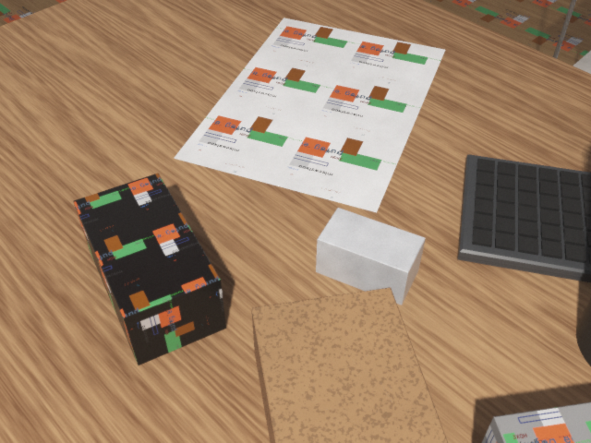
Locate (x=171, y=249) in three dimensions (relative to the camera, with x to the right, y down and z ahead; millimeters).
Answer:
(-93, 21, 493)

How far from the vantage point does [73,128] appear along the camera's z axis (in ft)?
2.272

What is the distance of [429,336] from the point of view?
515 mm

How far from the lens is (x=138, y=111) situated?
0.714 meters

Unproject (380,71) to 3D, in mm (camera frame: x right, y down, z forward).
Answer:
(99, -174, 768)

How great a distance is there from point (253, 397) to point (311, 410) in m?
0.082

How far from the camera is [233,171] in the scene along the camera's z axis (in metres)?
0.647

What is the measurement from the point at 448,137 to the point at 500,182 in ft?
0.305

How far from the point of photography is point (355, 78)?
75.8 cm

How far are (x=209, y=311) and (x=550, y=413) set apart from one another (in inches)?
9.52

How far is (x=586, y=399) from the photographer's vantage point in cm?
47.9

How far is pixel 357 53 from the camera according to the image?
0.794 meters

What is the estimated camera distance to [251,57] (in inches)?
31.04

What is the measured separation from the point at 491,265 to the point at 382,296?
0.142 m

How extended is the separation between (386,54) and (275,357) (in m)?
0.477

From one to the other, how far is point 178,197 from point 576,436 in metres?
0.391

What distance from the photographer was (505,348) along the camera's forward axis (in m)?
0.508

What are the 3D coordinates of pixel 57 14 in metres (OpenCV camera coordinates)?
(-0.310, -0.270, 0.858)

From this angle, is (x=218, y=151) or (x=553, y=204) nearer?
(x=553, y=204)
